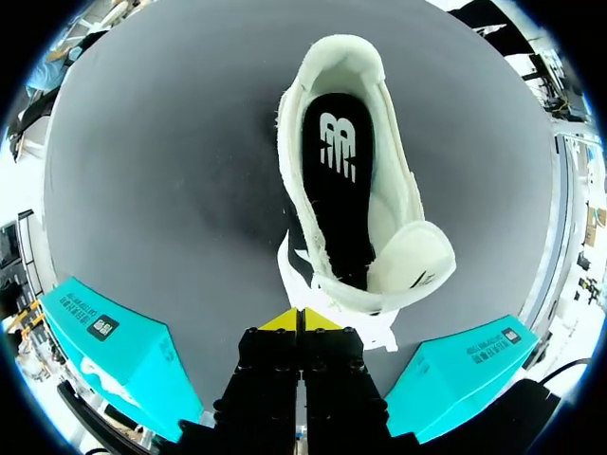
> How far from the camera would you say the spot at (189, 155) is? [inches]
7.4 inches
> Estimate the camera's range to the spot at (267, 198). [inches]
8.0 inches
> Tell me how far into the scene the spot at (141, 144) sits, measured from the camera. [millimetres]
180 millimetres
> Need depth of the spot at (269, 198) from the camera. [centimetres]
20.2 centimetres
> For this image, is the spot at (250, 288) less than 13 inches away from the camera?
Yes
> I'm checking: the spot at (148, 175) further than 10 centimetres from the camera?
Yes
